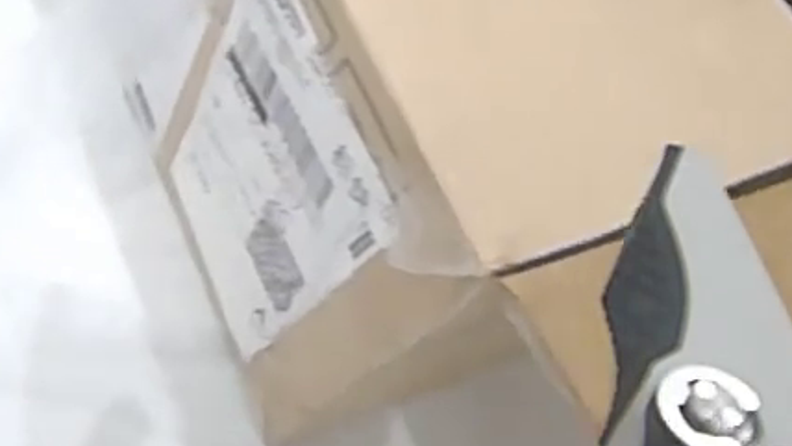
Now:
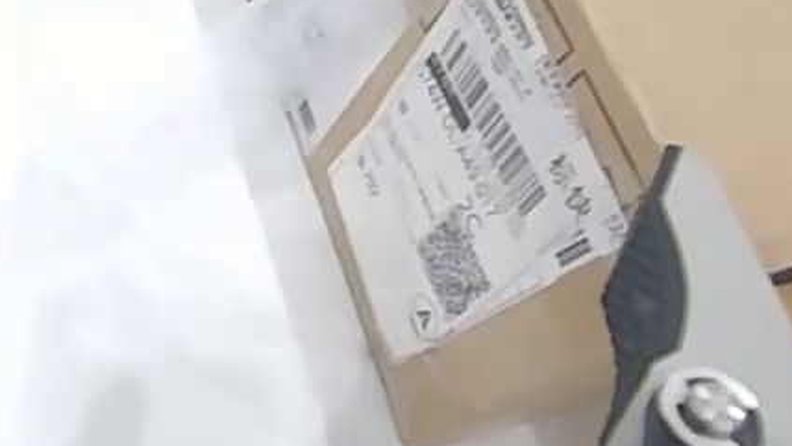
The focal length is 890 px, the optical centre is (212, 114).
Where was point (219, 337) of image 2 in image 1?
[68, 356]
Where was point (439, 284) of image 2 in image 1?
[266, 280]
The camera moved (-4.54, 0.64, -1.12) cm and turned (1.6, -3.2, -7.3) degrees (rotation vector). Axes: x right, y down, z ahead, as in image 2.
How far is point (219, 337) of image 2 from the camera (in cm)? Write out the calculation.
Same point in image 1: (68, 356)
Lens distortion: small
Corrected for the turn = (68, 356) rotated by (-1.6, 3.2, 7.3) degrees = (87, 364)
Parallax in x = 87 - 219 = -132 px
Pixels from centre = 87 - 212 = -125 px
Depth = (focal length * move right - pixels from centre * move ahead) / parallax = (890 * (-4.54) - (-125) * (-1.12)) / (-132) = (-4040.6 - 140) / (-132) = -4180.6 / (-132) = 31.7 cm
